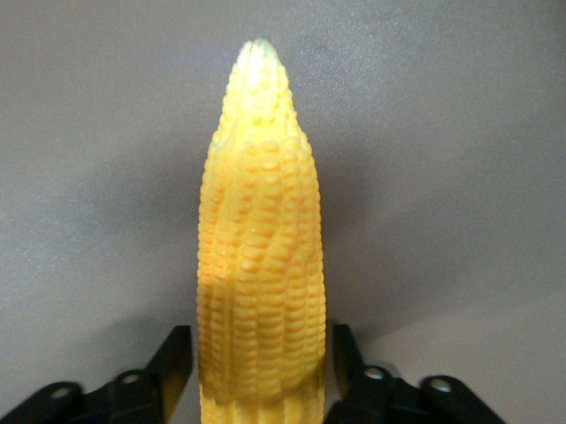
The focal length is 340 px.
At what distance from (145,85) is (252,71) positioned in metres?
0.05

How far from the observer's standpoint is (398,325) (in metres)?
0.16

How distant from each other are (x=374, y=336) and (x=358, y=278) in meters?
0.03

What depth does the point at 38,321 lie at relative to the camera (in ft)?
0.52

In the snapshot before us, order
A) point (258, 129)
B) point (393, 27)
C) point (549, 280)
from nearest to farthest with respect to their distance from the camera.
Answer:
point (258, 129)
point (393, 27)
point (549, 280)

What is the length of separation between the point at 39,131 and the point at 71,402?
10.2 cm

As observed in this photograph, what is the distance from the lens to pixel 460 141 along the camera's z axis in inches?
5.35

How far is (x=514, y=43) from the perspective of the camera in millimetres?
127

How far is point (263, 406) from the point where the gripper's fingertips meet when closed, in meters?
0.05

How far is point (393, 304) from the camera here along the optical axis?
6.04 inches

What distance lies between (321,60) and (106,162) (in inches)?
3.73

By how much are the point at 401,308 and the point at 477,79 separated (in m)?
0.10

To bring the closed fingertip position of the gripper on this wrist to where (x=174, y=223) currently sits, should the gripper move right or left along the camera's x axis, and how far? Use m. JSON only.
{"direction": "left", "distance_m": 0.036}

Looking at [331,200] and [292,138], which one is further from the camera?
[331,200]

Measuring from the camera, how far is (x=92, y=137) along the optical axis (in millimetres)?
136

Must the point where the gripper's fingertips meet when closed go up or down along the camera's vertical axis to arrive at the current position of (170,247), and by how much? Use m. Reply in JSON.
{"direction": "up", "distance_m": 0.045}

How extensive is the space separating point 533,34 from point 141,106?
15.0cm

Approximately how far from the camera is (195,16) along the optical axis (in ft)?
0.41

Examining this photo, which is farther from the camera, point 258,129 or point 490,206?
point 490,206

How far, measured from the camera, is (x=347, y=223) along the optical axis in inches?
5.69

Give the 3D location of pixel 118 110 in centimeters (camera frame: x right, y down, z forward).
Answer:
(-6.6, -4.0, 13.4)

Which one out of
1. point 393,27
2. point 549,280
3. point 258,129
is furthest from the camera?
point 549,280

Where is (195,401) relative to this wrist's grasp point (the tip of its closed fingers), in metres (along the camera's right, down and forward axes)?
(-0.033, 0.033, 0.003)

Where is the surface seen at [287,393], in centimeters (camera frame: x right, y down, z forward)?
(0.1, 6.1, 11.5)

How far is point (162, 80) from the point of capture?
5.15 inches

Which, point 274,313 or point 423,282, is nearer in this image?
point 274,313

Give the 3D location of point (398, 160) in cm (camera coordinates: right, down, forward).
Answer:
(4.6, -2.1, 13.8)
